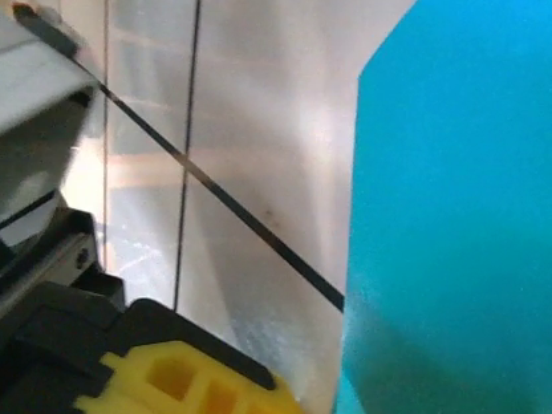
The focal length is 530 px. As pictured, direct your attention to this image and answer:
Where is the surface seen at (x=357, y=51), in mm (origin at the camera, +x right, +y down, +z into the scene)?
(16, -29, 101)

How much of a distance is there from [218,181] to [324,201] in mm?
53

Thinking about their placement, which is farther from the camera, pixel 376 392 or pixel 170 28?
pixel 170 28

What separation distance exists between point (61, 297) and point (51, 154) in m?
0.041

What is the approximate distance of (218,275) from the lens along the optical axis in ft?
0.539

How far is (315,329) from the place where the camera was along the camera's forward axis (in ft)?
0.394

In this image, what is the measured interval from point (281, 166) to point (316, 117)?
18 mm

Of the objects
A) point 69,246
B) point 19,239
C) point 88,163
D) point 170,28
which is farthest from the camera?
point 88,163

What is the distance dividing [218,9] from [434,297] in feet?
0.353

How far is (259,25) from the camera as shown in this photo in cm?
13.2

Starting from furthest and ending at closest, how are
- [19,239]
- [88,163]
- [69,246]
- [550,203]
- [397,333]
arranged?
[88,163] > [69,246] > [19,239] > [397,333] > [550,203]

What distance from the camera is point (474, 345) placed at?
72 millimetres

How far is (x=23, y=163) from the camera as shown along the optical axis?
0.085 metres

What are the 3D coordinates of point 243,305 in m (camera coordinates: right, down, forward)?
(-0.009, 0.029, 0.151)

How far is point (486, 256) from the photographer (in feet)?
0.227

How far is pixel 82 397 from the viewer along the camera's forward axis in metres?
0.101

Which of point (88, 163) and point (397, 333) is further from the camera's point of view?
point (88, 163)

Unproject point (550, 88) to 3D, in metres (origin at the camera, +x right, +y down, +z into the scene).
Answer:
(0.033, -0.014, 0.062)

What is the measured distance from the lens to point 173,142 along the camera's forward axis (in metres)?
0.188

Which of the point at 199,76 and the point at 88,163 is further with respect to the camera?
the point at 88,163

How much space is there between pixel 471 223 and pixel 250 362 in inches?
2.83

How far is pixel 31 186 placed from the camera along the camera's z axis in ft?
0.306
